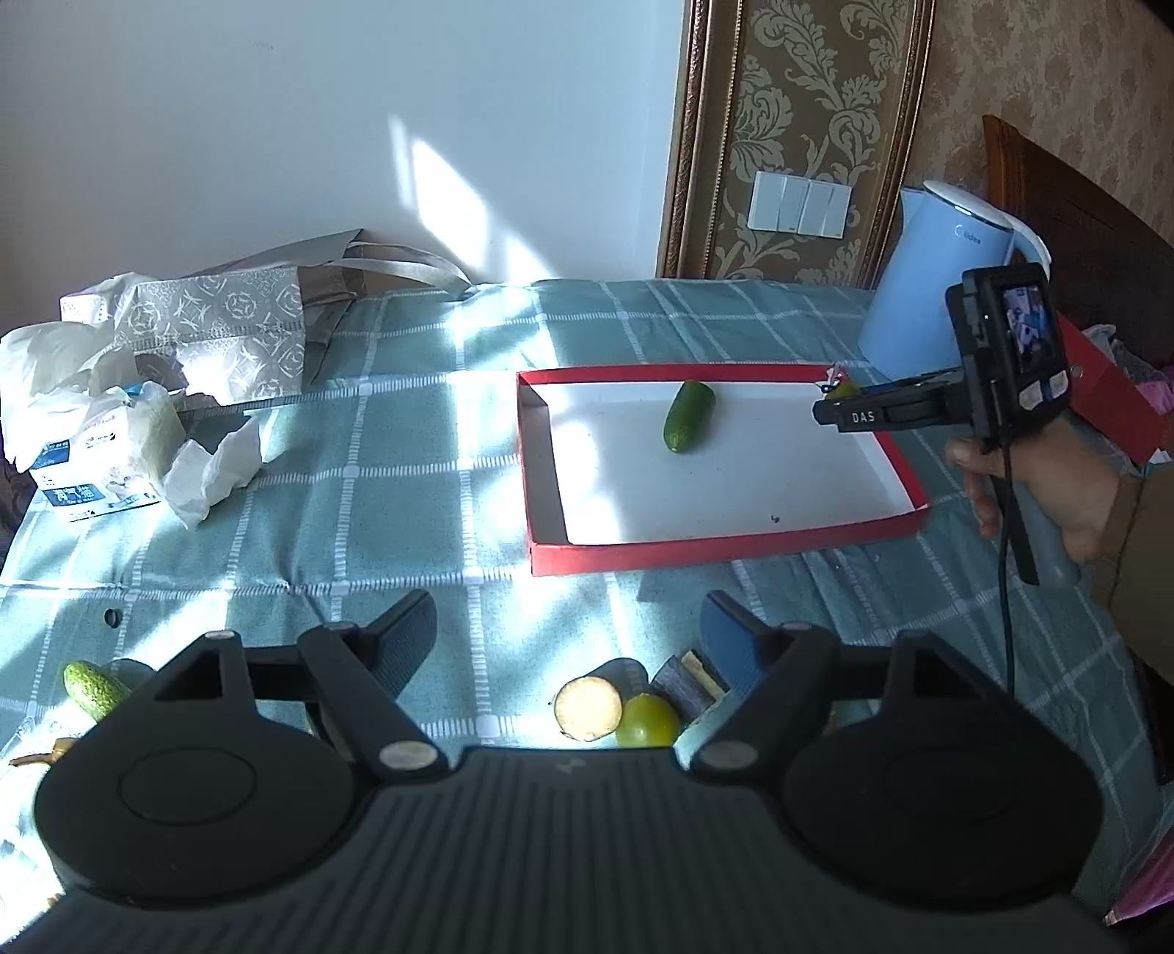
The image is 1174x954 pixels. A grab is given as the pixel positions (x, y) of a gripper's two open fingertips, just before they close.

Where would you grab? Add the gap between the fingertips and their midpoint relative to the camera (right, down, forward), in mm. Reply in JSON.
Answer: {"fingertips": [[655, 420], [714, 441]], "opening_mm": 52, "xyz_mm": [96, -28, 446]}

